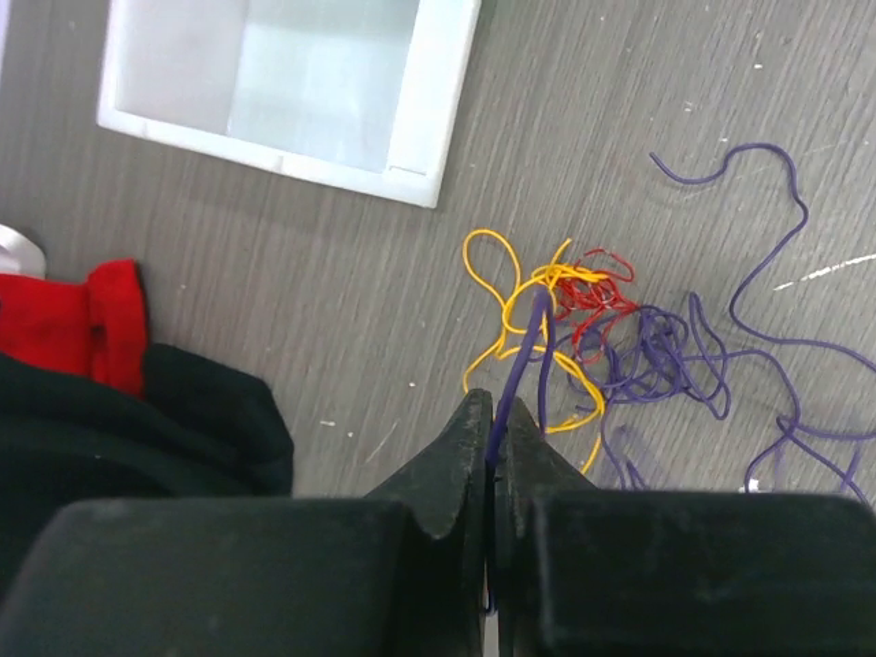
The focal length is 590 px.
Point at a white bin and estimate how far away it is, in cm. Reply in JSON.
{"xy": [301, 88], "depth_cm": 35.4}
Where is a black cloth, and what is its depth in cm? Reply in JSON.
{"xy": [39, 441], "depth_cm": 27.0}
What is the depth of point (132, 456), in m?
0.302
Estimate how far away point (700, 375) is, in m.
0.289
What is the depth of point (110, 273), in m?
0.405
